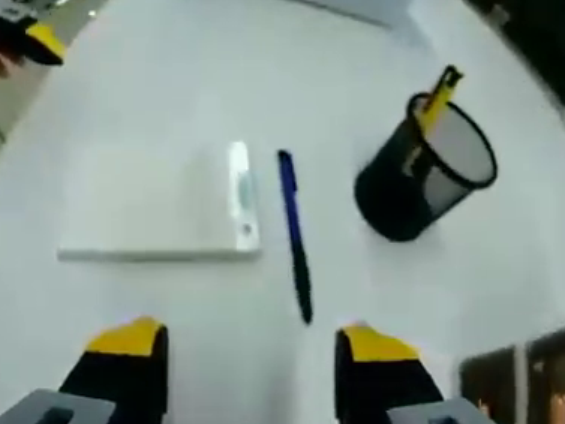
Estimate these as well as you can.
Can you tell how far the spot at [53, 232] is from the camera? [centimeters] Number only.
18.5
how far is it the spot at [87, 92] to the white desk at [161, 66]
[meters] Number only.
0.084
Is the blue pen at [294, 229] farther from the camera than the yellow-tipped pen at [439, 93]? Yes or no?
Yes.
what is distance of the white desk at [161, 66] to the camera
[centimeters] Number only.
29.2
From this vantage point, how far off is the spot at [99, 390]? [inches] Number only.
2.5
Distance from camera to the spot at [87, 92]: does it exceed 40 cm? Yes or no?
No.
